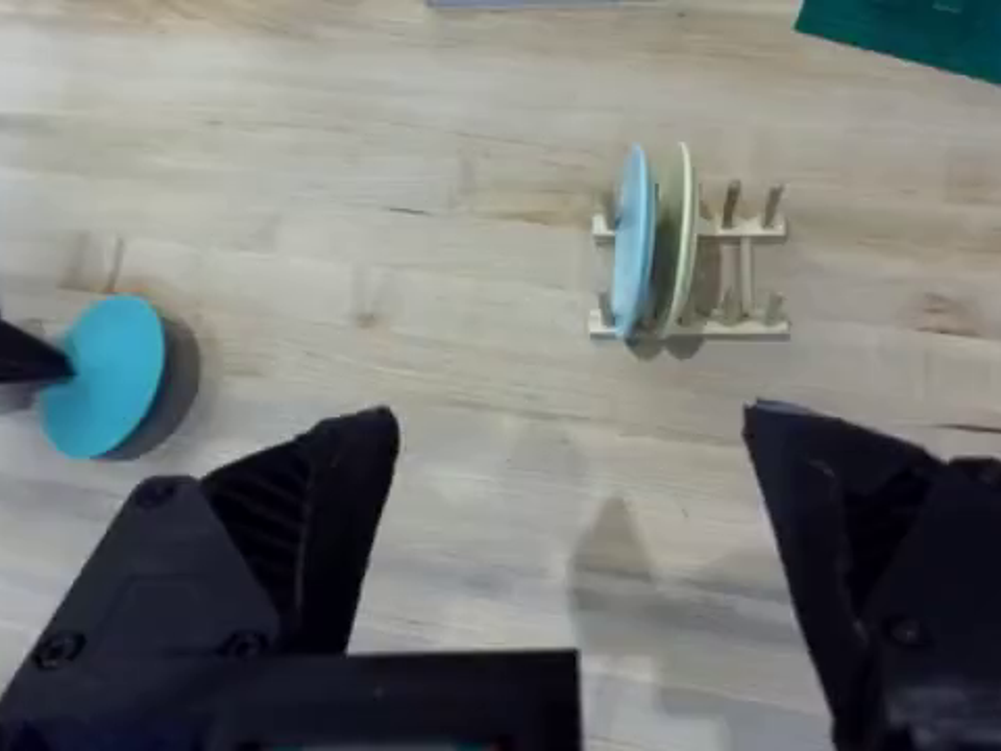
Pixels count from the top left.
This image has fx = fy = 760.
- Quick one: depth of the turquoise plate located at x=105, y=376? Use cm.
- Its depth is about 52.6 cm.
- Give the true size of the turquoise plate located at x=105, y=376 along its longest axis. Use cm.
- 11.5 cm, roughly.
